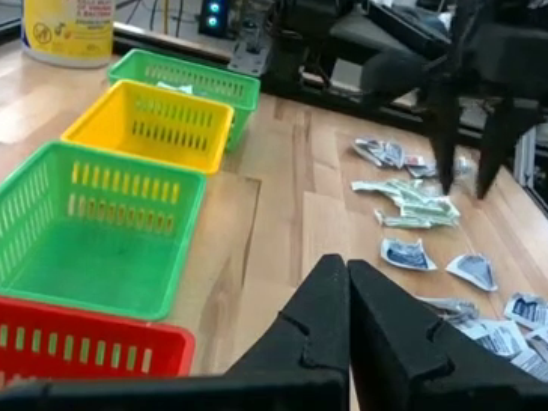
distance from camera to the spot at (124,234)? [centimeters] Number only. 37
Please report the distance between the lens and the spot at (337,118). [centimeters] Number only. 70
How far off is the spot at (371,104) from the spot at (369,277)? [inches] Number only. 26
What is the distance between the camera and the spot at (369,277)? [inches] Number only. 4
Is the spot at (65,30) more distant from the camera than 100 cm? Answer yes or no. no
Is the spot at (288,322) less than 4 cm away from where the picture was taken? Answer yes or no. no
